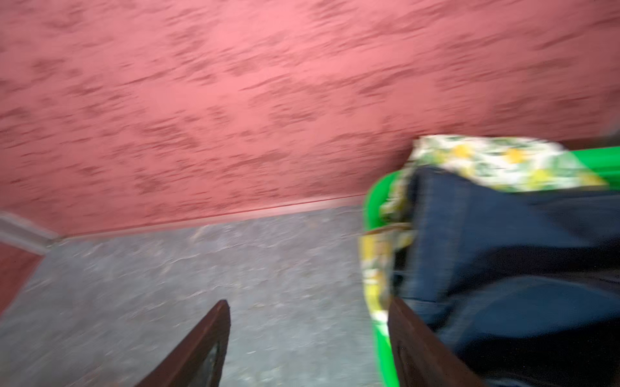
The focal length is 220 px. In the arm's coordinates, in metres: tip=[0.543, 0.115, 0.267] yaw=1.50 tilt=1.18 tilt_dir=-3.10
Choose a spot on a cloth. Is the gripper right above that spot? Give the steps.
Cloth: at (511, 164)
Going straight down, the gripper lands at: (353, 358)
Gap right in the image ~ 0.218 m
Gap up in the image ~ 0.160 m
Image right, in the arm's axes = (cos(yaw), sin(yaw)) = (cos(1.50), sin(1.50)) = (0.071, 0.997)
Image up, in the arm's axes = (-sin(yaw), cos(yaw)) = (-0.997, 0.071)
Move = gap right * image right + gap up * image up = 0.218 * (0.071, 0.997) + 0.160 * (-0.997, 0.071) = (-0.144, 0.229) m
Goal = tip + move = (0.543, 0.115) + (-0.144, 0.229) = (0.399, 0.344) m
Distance to move = sqrt((-0.144)**2 + 0.229**2) = 0.271 m
Lined up (within 0.02 m)? 0.271 >= 0.02, so no
